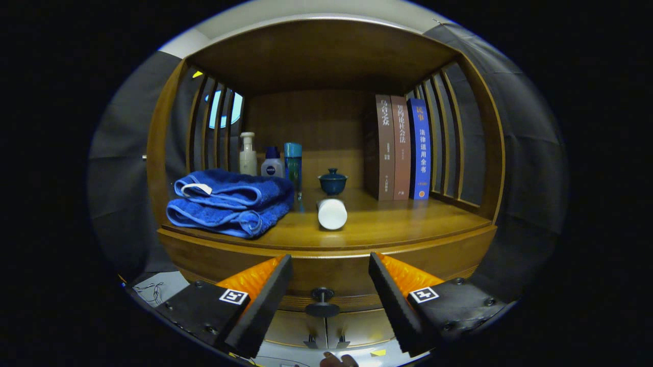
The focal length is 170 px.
The dark lidded cup seen at <332, 181> lies at roughly 40.3 centimetres from the camera.
In this photo, of point <276, 103> and the white cylinder seen at <331, 213>, the more distant one is point <276, 103>.
The range from the camera to point <338, 263> is 14.8 centimetres.
Comparing the folded blue towel seen at <230, 201> with point <254, 252>, the object at greater depth is the folded blue towel seen at <230, 201>.
From the lens, point <297, 228> is about 21.0 centimetres away.
